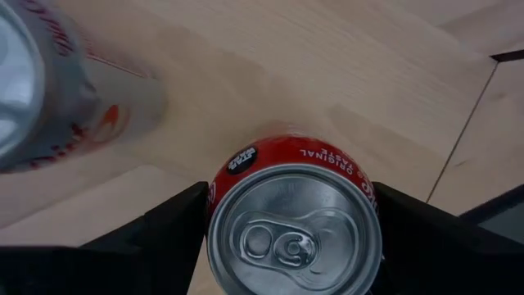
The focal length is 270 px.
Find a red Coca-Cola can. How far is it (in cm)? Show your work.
Position in the image: (295, 225)
Endpoints: (209, 215), (377, 215)
Span in the image = 377 - 209 = 168 px
True span: about 5.1 cm
Depth = focal length * true span / span in the image = 270 * 5.1 / 168 = 8.2 cm
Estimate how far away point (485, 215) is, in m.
0.28
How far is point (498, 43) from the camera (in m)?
0.25
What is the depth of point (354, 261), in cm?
8.2
